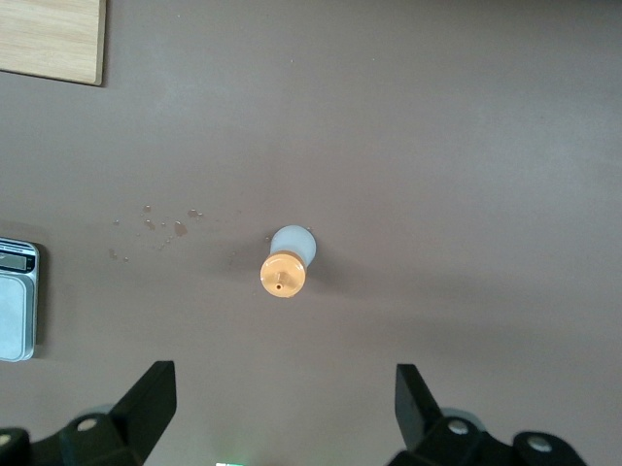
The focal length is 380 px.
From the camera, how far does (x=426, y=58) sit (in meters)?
0.541

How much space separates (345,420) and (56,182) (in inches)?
24.38

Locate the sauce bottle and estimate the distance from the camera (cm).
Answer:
(286, 262), 43.6 cm

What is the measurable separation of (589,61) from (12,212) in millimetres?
911

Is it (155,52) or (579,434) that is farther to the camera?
(579,434)

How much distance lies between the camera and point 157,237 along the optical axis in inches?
23.70

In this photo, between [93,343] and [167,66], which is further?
[93,343]

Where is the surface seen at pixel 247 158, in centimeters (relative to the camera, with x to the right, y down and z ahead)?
(-10.1, -11.6, 57.5)

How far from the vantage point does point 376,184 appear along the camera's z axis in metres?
0.576

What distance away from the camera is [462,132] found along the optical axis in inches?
21.97

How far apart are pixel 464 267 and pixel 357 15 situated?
0.411 metres

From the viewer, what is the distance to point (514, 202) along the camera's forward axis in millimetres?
574

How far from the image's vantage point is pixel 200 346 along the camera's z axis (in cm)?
63.3

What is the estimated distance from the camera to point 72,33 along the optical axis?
0.539 metres

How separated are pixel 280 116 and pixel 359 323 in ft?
1.148

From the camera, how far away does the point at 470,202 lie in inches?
22.68

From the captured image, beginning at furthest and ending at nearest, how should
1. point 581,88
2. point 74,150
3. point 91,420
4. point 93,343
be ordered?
point 93,343 > point 74,150 > point 581,88 > point 91,420

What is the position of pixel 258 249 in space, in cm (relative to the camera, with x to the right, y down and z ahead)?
(-8.8, 2.4, 60.0)
